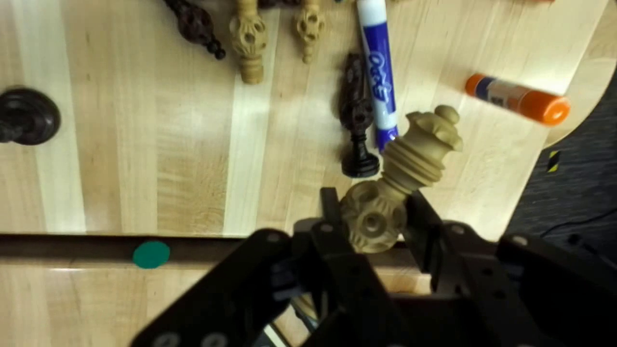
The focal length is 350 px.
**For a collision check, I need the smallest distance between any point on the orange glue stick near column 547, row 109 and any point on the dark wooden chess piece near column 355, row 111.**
8 centimeters

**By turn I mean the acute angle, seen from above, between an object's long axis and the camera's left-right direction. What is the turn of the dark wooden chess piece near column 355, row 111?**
86 deg

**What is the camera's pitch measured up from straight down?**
28 deg

